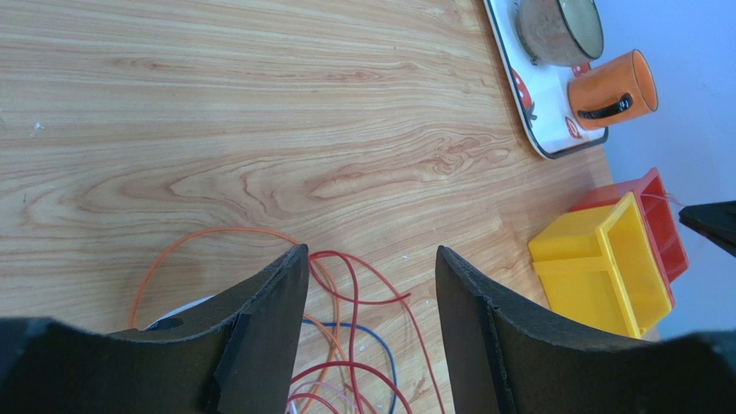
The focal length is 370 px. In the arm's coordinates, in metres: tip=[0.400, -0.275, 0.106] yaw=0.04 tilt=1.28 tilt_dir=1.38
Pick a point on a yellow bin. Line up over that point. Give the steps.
Yellow bin: pixel (596, 269)
Spot straight below the gripper: (277, 282)
Error right in the picture ≈ 0.281 m
Error up in the picture ≈ 0.030 m
Picture right, in the arm's axes = (cos(yaw), sin(yaw)) = (cos(0.04), sin(0.04)) = (0.999, 0.040)
Picture up, in the arm's axes = (-sin(yaw), cos(yaw)) = (-0.040, 0.999)
Move = error right × picture right + error up × picture up = 0.281 × (0.999, 0.040) + 0.030 × (-0.040, 0.999) = (0.280, 0.041) m
Target = tip + move = (0.400, -0.275) + (0.280, 0.041) = (0.680, -0.234) m
Length of the move = √(0.280² + 0.041²) = 0.283 m
Already lined up (within 0.02 m)? 0.283 ≥ 0.02, so no
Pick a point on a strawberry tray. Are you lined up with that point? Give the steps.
Strawberry tray: pixel (558, 137)
Spot straight below the gripper: (277, 282)
Error right in the picture ≈ 0.367 m
Error up in the picture ≈ 0.221 m
Picture right, in the arm's axes = (cos(yaw), sin(yaw)) = (cos(0.04), sin(0.04)) = (0.999, 0.040)
Picture up, in the arm's axes = (-sin(yaw), cos(yaw)) = (-0.040, 0.999)
Move = error right × picture right + error up × picture up = 0.367 × (0.999, 0.040) + 0.221 × (-0.040, 0.999) = (0.358, 0.235) m
Target = tip + move = (0.400, -0.275) + (0.358, 0.235) = (0.758, -0.040) m
Length of the move = √(0.358² + 0.235²) = 0.428 m
Lined up (within 0.02 m)? 0.428 ≥ 0.02, so no
